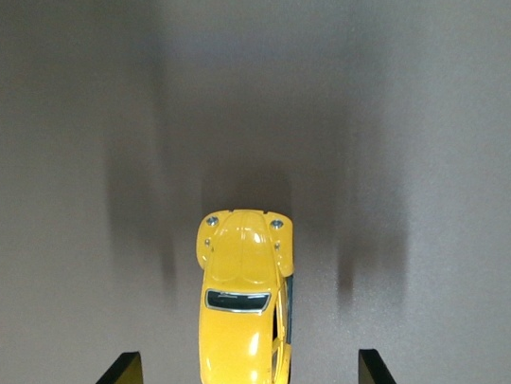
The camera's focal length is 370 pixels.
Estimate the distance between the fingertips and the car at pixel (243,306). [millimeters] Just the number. 35
